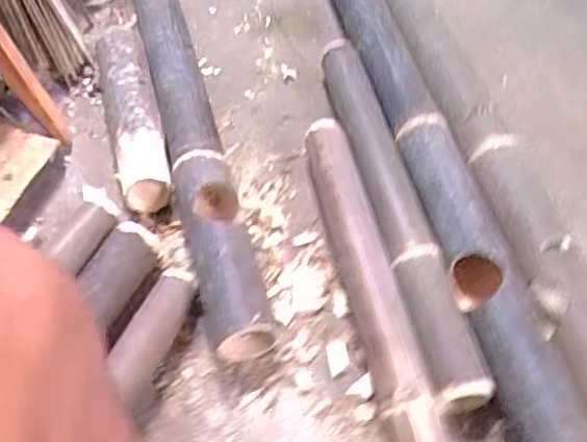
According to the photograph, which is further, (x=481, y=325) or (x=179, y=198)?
(x=179, y=198)

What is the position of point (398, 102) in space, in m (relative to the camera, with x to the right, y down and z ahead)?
(0.153, -0.172, 0.891)

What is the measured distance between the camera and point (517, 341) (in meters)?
0.657

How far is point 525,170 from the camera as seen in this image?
30.36 inches

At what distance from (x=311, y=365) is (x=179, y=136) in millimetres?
336

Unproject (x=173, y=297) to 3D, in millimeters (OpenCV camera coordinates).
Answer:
(-135, 86, 687)

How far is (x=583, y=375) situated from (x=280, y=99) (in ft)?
1.915

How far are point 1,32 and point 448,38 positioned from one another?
0.670 m

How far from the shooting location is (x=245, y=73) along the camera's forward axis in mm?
1002

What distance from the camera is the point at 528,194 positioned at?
0.757 meters

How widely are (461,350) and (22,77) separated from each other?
26.23 inches

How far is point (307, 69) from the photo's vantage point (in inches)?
39.08

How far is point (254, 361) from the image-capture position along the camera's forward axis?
27.69 inches

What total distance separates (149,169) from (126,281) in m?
0.154

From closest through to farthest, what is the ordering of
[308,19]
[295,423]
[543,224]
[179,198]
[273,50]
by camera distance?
[295,423]
[543,224]
[179,198]
[273,50]
[308,19]

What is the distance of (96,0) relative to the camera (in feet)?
3.590

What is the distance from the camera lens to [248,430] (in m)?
0.656

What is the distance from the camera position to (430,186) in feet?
2.567

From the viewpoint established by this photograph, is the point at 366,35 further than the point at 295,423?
Yes

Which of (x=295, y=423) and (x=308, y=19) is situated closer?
(x=295, y=423)

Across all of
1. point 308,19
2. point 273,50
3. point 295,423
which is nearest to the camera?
point 295,423

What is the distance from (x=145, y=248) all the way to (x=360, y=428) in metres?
0.323

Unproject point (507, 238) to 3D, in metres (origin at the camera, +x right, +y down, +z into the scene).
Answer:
(0.256, 0.021, 0.732)
